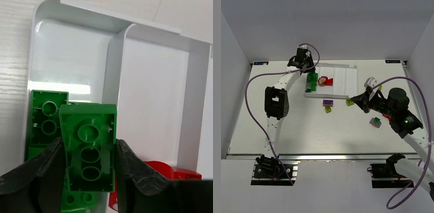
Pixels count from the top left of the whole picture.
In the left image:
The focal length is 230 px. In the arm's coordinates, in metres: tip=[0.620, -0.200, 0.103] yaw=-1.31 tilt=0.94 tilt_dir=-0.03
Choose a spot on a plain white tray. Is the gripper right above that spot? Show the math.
Plain white tray: at (149, 110)
Going straight down, the gripper lands at: (90, 143)
Error right in the picture ≈ 0.094 m
Error up in the picture ≈ 0.026 m
Picture right, in the arm's axes = (cos(yaw), sin(yaw)) = (cos(-1.31), sin(-1.31)) = (0.258, -0.966)
Picture up, in the arm's axes = (-sin(yaw), cos(yaw)) = (0.966, 0.258)
Move = error right × picture right + error up × picture up = 0.094 × (0.258, -0.966) + 0.026 × (0.966, 0.258) = (0.049, -0.084) m
New position = tip + move = (0.620, -0.200) + (0.049, -0.084) = (0.669, -0.284) m
Length of the move = √(0.049² + (-0.084)²) = 0.097 m
Lined up (within 0.02 m)? 0.097 ≥ 0.02, so no
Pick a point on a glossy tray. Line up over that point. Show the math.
Glossy tray: at (36, 52)
Going straight down, the gripper lands at: (90, 143)
Error right in the picture ≈ -0.027 m
Error up in the picture ≈ 0.078 m
Picture right, in the arm's axes = (cos(yaw), sin(yaw)) = (cos(-1.31), sin(-1.31)) = (0.258, -0.966)
Picture up, in the arm's axes = (-sin(yaw), cos(yaw)) = (0.966, 0.258)
Move = error right × picture right + error up × picture up = -0.027 × (0.258, -0.966) + 0.078 × (0.966, 0.258) = (0.068, 0.046) m
New position = tip + move = (0.620, -0.200) + (0.068, 0.046) = (0.688, -0.154) m
Length of the move = √(0.068² + 0.046²) = 0.082 m
Already lined up (within 0.02 m)? 0.082 ≥ 0.02, so no
